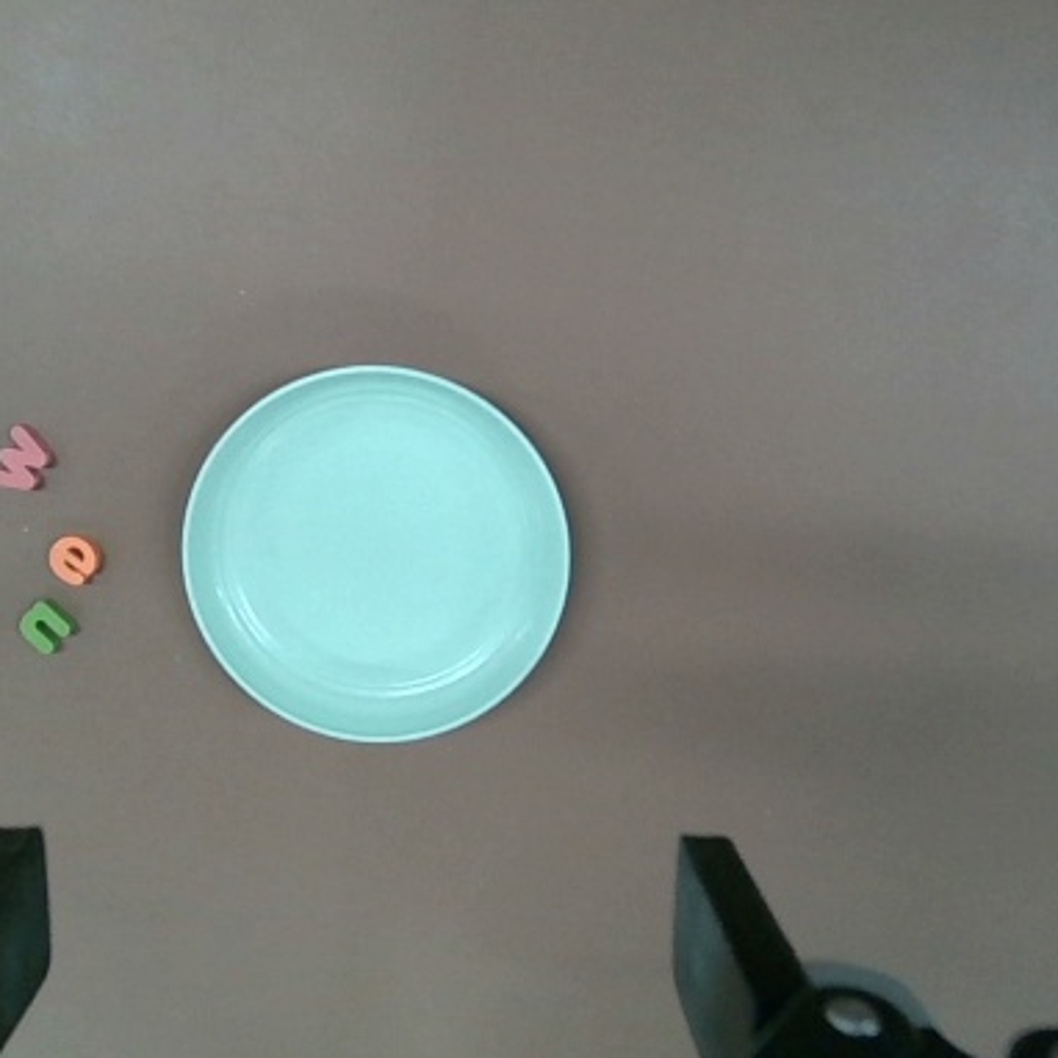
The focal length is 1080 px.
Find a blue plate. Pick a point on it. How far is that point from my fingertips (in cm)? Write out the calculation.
Where the fingertips would meet: at (371, 859), depth ≈ 16.4 cm
Blue plate: at (375, 535), depth ≈ 56.7 cm
Ahead = object depth − fingertip depth = 56.7 − 16.4 = 40.3 cm
Right of the fingertips ≈ -2.4 cm
Down from the fingertips ≈ -2.5 cm
Straight-line distance = √(ahead² + right² + down²) = √(40.3² + (-2.4)² + (-2.5)²) = 40.4 cm
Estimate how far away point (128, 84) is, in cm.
53.5
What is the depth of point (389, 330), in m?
0.552
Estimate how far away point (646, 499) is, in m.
0.562
